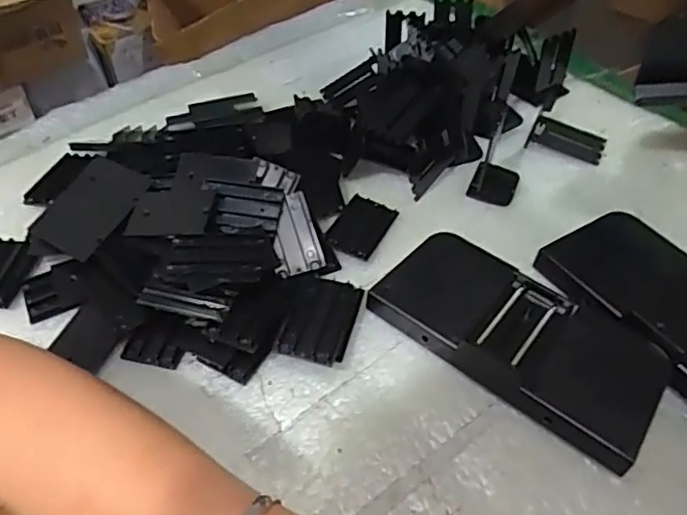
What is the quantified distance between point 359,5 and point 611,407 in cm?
46.2

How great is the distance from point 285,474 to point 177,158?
23.2cm

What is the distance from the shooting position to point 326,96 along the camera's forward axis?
0.527m

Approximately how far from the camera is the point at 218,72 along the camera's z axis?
54.4 cm

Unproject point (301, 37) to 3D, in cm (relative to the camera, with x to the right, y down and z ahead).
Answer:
(-4.0, -21.1, 58.6)

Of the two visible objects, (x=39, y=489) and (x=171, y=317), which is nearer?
(x=39, y=489)

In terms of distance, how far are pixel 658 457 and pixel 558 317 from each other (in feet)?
0.283

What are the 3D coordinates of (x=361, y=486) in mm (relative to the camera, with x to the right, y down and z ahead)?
(9, 118, 315)

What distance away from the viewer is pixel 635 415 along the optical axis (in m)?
0.324

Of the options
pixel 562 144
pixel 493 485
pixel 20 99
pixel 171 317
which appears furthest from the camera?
pixel 20 99

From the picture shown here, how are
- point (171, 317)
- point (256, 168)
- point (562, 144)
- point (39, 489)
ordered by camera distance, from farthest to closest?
point (562, 144), point (256, 168), point (171, 317), point (39, 489)

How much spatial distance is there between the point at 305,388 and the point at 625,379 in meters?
0.177

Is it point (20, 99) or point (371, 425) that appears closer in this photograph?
point (371, 425)

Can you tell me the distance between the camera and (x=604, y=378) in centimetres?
33.3

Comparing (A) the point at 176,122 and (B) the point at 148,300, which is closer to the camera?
(B) the point at 148,300

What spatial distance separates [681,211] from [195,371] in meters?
0.348

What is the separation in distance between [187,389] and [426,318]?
0.146 meters

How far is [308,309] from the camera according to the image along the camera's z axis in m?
0.370

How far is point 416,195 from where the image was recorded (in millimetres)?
443

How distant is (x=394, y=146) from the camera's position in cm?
44.2

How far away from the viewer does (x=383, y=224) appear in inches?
17.03

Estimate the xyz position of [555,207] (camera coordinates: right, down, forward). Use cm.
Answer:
(15.0, -3.5, 43.4)

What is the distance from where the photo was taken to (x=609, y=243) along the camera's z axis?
1.269ft
